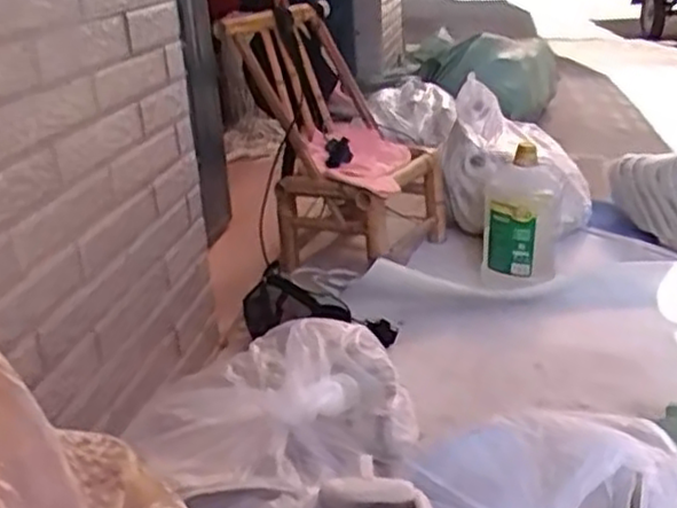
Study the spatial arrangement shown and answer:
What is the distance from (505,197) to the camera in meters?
1.721

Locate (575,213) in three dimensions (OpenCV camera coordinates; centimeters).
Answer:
(66.3, -11.2, 213.8)

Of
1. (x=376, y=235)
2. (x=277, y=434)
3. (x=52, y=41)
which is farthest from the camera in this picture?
(x=376, y=235)

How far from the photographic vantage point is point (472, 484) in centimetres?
88.2

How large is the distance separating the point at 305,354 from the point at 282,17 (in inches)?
50.87

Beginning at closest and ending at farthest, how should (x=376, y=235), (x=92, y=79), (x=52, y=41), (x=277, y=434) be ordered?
(x=277, y=434) → (x=52, y=41) → (x=92, y=79) → (x=376, y=235)

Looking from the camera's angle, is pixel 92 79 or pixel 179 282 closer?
pixel 92 79

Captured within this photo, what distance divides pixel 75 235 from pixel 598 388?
0.964m

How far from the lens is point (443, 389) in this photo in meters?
1.503

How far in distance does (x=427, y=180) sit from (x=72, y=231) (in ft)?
3.570

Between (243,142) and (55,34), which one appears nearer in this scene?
(55,34)

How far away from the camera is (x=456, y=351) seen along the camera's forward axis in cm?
156.6

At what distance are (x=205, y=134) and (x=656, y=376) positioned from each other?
126.0 centimetres

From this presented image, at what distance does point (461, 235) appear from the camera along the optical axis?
2093mm

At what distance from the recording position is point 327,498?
65.3cm

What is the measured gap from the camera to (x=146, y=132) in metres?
1.234

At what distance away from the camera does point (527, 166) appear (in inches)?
68.16

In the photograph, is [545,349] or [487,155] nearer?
[545,349]

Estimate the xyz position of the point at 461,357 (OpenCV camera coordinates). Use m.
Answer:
(0.248, 0.208, 1.554)

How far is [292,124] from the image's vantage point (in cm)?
182.6

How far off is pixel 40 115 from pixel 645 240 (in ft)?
5.309

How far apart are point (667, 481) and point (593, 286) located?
39.90 inches

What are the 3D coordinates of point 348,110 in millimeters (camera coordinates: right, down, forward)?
(39, -541, 2923)
